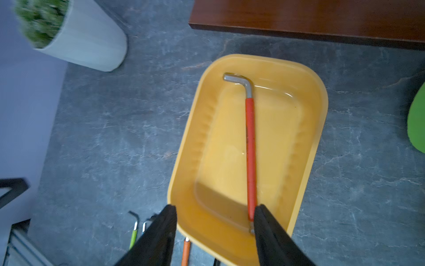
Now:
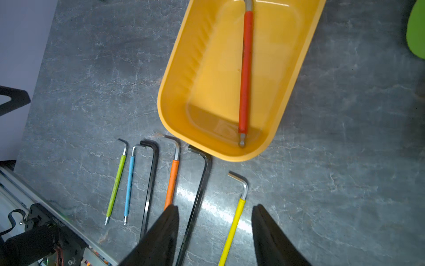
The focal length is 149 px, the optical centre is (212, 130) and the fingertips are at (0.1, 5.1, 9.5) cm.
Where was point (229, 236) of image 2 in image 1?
out of view
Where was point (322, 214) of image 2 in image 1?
out of view
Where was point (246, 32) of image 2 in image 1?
[248, 119]
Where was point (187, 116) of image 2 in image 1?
[195, 196]
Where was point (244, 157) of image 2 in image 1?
out of view
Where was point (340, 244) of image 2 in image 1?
out of view
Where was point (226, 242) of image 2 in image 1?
out of view
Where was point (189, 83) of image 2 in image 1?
[196, 164]
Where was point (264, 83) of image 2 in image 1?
[270, 168]
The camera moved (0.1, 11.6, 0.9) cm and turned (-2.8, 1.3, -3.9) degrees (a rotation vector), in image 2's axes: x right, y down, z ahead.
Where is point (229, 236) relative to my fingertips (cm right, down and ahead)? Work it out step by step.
Match in image 1: out of view, so can't triangulate
Depth: about 22.9 cm
Right of the camera: about 2.6 cm
Down from the camera: about 15.1 cm
From the fingertips = (right, down, depth) - fingertips = (2.6, 15.1, 22.9) - (0.1, 5.1, 9.5) = (2.5, 10.0, 13.4) cm
Between the fingers? no
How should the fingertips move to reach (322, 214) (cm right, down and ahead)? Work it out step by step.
Match in image 1: out of view, so can't triangulate
Depth: about 20.2 cm
Right of the camera: about 15.0 cm
Down from the camera: about 10.6 cm
From the fingertips = (right, down, depth) - fingertips = (15.0, 10.6, 20.2) - (0.1, 5.1, 9.5) = (14.9, 5.5, 10.7) cm
Between the fingers? no
